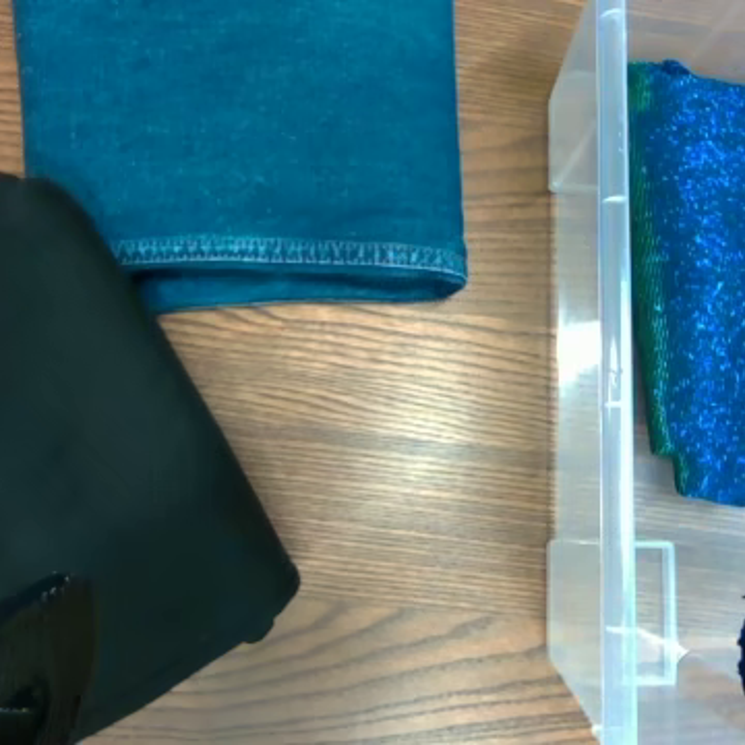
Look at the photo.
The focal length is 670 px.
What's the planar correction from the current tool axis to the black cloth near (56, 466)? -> 16.1 centimeters to the left / 9.6 centimeters down.
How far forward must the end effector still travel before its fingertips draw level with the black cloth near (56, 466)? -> 17.9 centimeters.
